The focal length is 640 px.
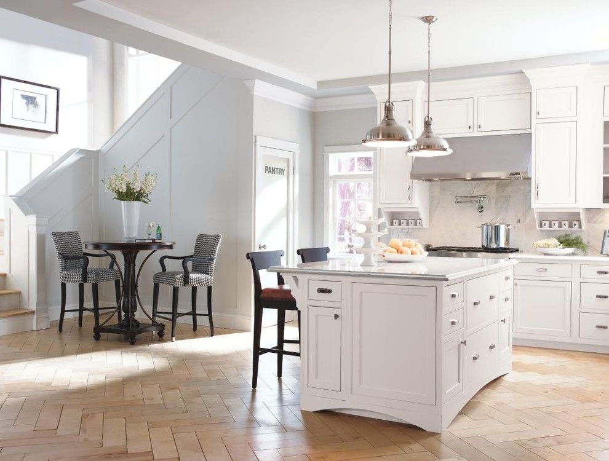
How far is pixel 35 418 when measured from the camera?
149 inches

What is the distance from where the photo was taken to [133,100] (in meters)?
9.84

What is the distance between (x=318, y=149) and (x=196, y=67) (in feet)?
6.13

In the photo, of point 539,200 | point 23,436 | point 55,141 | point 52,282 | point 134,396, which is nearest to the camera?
point 23,436

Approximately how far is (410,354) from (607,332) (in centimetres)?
305

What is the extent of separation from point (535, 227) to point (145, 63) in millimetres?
6278

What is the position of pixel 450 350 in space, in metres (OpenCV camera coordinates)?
(0.85, 0.70, 3.72)

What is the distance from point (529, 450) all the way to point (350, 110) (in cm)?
522

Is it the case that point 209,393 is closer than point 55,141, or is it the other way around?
point 209,393

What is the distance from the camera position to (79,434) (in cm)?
353

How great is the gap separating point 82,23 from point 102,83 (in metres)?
4.79

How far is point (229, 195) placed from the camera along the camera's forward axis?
7070 millimetres

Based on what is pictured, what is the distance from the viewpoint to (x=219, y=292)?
7.16 metres

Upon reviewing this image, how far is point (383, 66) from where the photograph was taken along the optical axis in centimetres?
662

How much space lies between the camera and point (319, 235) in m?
8.02

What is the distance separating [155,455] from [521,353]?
150 inches

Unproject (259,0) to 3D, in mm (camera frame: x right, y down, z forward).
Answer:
(-330, -1676, 4680)

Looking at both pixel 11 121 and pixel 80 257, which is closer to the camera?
pixel 80 257

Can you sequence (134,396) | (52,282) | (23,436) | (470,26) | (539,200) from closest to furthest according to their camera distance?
(23,436) → (134,396) → (470,26) → (539,200) → (52,282)

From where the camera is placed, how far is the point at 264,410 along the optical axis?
3.98 m

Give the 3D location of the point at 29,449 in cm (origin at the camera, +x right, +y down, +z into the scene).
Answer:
(-142, 113, 330)

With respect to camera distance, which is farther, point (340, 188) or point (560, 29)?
point (340, 188)

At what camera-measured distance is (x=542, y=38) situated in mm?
5578
